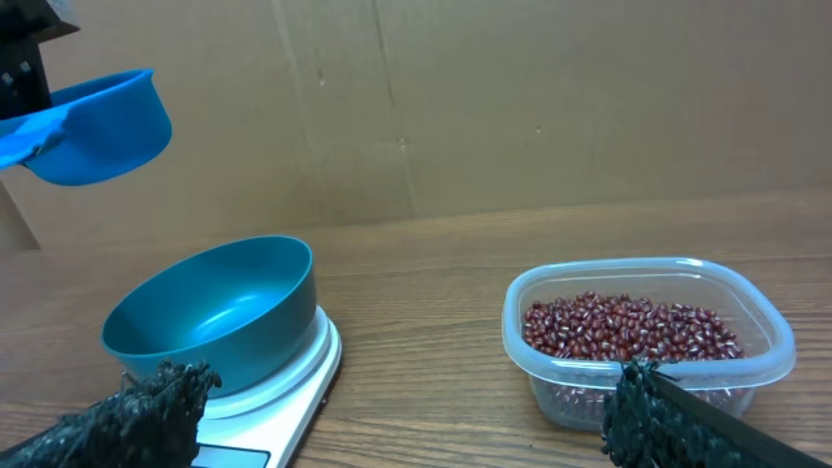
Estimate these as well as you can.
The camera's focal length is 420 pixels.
(1) The white scale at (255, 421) - right of the hand or not?
Solution: no
(2) The teal bowl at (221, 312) - right of the hand or not?
Solution: no
(3) The bright blue plastic scoop at (82, 142) - right of the hand or not?
Solution: no
